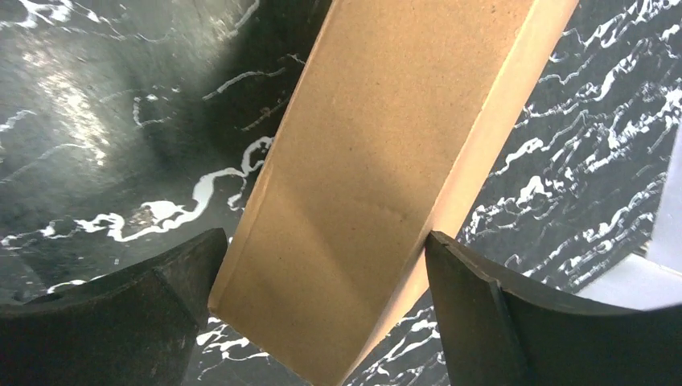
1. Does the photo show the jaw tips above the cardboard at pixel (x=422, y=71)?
nope
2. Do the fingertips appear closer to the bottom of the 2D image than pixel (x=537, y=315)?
nope
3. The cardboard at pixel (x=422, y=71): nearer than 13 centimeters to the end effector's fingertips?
yep
